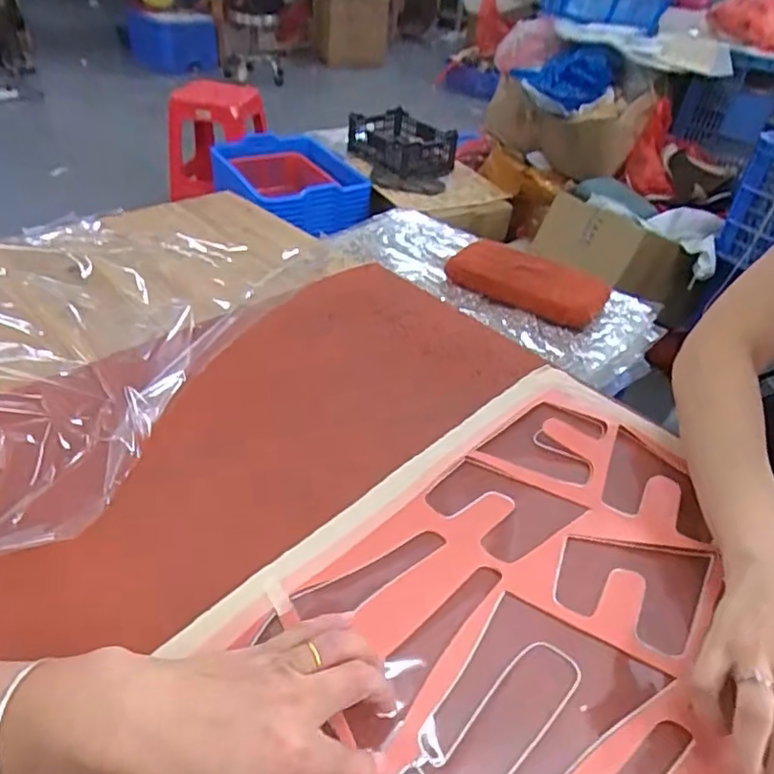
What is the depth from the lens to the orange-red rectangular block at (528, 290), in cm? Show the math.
Edges: (451, 256), (601, 310)
True size parallel to the image plane ≈ 27.0 cm
Size in the image = sqrt((601 - 451)^2 + (310 - 256)^2) = 159 px
Focal length ≈ 600 px
Distance = focal length * true size / size in the image = 600 * 27.0 / 159 = 101.9 cm
